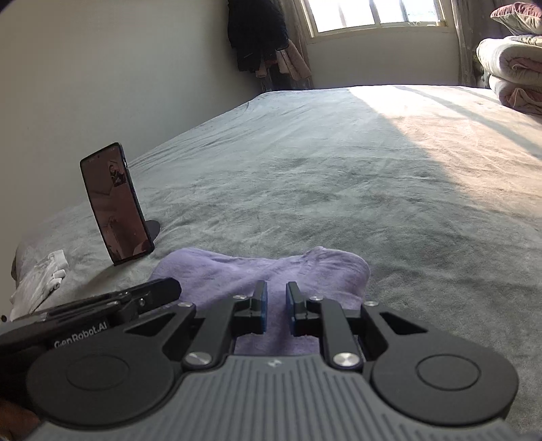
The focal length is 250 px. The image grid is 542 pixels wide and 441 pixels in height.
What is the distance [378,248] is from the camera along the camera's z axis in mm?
221

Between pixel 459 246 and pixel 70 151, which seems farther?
pixel 70 151

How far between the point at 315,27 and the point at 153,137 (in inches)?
76.67

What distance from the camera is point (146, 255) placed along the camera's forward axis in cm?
32.3

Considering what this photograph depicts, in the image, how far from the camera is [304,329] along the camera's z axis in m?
0.09

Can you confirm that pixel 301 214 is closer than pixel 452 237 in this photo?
No

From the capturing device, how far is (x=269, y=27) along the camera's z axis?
1801 mm

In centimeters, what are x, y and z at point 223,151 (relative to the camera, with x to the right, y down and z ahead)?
(-12.9, -19.6, 64.0)

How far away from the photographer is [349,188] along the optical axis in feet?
1.06

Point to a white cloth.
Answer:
(41, 282)

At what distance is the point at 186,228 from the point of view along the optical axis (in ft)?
1.11

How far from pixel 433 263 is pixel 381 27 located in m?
2.53

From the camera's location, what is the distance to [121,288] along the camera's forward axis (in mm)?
264

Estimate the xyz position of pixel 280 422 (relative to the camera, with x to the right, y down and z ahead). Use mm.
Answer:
(2, 38, 38)

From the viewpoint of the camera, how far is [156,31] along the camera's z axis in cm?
135.5

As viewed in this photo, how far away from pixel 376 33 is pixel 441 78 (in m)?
0.73

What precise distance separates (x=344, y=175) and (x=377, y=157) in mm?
82

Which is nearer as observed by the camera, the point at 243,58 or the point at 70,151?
the point at 70,151

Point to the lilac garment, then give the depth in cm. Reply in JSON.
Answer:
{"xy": [220, 271], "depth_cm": 19.2}
